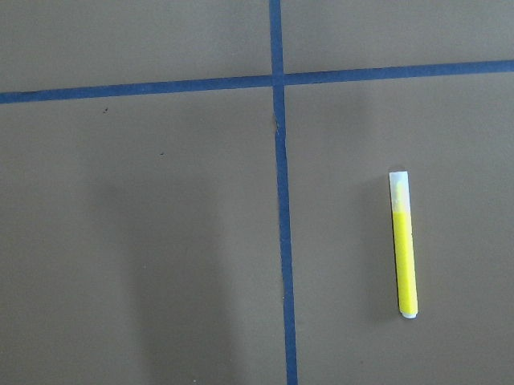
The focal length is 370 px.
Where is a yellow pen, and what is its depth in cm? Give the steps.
Pixel: (398, 180)
Edges: (398, 172), (409, 317)
Size in the image = sqrt((409 - 398)^2 + (317 - 172)^2) = 145 px
Physical size: about 13.3 cm
Distance = focal length * physical size / size in the image = 370 * 13.3 / 145 = 33.9 cm
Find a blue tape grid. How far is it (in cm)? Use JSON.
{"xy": [279, 79], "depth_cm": 33.4}
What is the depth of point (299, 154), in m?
0.338
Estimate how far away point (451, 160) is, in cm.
33.5
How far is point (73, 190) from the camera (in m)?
0.347
